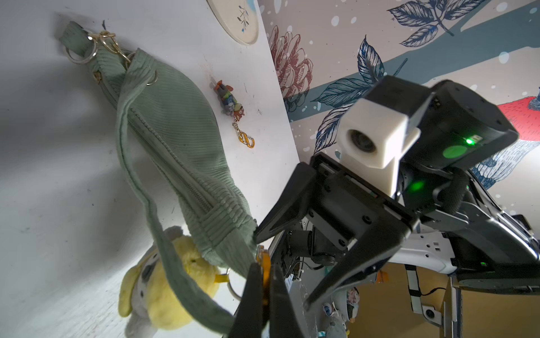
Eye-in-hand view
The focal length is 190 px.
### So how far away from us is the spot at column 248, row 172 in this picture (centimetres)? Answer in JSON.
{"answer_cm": 41.7}

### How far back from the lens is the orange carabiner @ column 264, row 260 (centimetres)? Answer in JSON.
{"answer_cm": 9.5}

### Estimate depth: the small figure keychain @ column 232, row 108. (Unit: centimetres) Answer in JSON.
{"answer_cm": 37.6}

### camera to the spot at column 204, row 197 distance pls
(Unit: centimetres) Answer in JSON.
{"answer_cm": 14.8}

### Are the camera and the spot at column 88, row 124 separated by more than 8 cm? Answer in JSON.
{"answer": true}

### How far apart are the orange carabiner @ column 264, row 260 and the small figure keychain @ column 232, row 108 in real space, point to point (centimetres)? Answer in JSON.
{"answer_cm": 32.5}

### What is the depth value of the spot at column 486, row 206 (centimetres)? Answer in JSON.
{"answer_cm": 22.7}

